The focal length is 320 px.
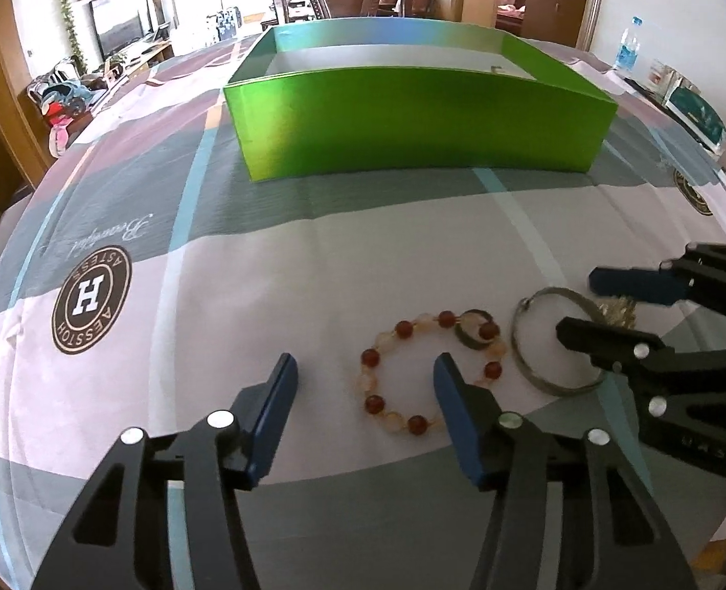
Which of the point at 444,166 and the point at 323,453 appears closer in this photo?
the point at 323,453

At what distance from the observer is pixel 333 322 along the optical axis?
140 millimetres

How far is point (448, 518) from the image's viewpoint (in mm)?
95

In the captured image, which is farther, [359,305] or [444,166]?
[444,166]

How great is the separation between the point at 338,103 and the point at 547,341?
0.543 ft

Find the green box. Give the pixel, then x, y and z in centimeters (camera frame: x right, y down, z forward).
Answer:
(415,124), at (3.2, -10.2, 16.7)

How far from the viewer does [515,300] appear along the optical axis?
0.145m

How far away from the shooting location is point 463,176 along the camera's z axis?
19.5cm

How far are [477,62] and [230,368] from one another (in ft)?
1.280

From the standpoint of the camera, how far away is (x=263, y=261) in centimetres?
15.8

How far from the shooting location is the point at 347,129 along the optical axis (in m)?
0.166

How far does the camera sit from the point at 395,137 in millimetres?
175

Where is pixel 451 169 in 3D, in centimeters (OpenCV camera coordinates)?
(6.1, -8.6, 19.9)

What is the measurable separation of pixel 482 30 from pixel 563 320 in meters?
0.343

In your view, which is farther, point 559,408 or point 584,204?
point 584,204

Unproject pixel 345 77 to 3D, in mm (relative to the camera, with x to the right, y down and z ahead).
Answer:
(-9, -114, 136)

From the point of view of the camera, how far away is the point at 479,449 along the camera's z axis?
0.227 ft

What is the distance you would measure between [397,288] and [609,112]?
21.2 cm
